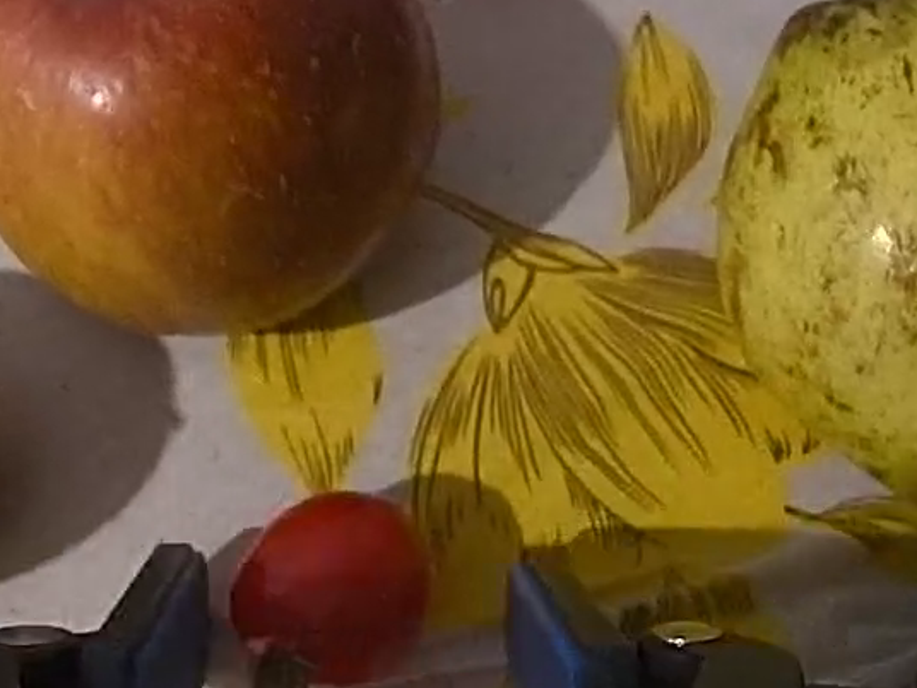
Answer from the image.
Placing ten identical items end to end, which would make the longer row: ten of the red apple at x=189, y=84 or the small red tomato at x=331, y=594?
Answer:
The red apple.
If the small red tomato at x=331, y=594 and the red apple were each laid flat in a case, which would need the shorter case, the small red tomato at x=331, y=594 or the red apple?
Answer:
The small red tomato.
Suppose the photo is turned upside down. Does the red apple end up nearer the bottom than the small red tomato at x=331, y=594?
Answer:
Yes.
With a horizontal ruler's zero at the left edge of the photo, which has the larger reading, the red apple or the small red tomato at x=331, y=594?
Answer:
The small red tomato.
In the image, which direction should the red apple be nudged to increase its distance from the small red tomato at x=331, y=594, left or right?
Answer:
Left.
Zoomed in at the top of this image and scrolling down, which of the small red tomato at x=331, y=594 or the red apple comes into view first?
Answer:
The red apple.
